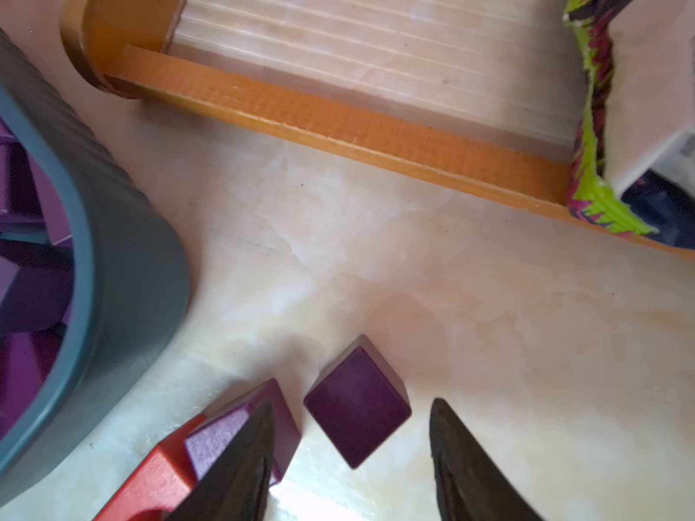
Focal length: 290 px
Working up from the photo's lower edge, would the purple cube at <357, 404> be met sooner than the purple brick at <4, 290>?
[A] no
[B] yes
B
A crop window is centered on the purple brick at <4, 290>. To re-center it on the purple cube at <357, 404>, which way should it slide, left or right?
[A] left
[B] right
B
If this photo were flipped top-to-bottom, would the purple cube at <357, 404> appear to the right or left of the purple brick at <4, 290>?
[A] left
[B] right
B
